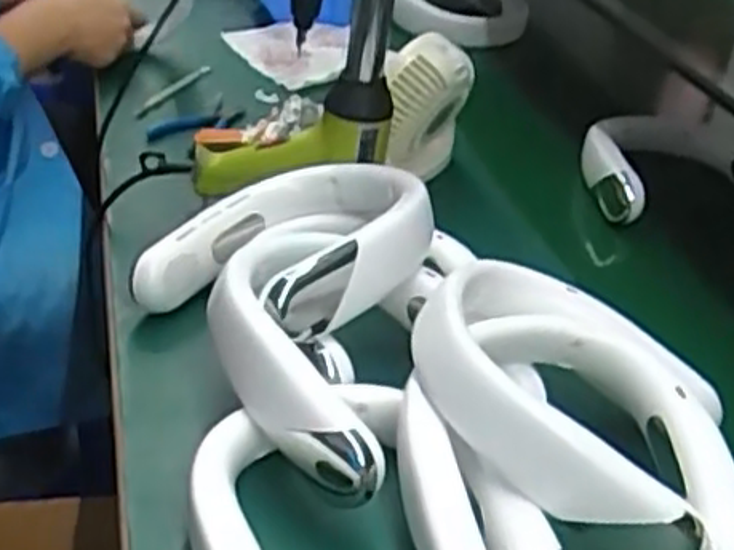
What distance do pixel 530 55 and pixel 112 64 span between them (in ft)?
2.16

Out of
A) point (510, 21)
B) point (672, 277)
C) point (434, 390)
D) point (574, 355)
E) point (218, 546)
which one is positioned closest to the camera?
point (218, 546)

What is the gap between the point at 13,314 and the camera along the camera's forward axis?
1.06 metres

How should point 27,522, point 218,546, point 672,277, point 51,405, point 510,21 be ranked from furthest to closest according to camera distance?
point 510,21
point 51,405
point 672,277
point 27,522
point 218,546

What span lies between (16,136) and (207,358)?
509mm

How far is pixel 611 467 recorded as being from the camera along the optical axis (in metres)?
0.53

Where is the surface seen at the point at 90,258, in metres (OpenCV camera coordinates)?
(-0.293, -0.018, 1.029)

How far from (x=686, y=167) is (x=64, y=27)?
720 mm

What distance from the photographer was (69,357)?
1.10 meters

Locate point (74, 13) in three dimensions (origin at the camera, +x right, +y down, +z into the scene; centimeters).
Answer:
(-31.1, -27.8, 103.3)

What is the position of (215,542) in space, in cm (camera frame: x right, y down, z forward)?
(-8.0, 14.1, 51.3)

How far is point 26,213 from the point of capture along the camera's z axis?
1.09m

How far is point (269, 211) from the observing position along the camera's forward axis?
2.686ft

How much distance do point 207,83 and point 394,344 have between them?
0.52 metres

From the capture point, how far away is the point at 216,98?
3.439 feet

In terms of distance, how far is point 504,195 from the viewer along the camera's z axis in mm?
1033

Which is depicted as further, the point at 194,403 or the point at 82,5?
the point at 82,5

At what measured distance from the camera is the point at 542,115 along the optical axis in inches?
60.25

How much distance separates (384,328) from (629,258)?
394 millimetres

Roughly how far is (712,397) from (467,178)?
42.1cm

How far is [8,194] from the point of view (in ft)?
3.55

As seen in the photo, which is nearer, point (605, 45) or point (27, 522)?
point (27, 522)

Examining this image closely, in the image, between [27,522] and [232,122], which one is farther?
[232,122]
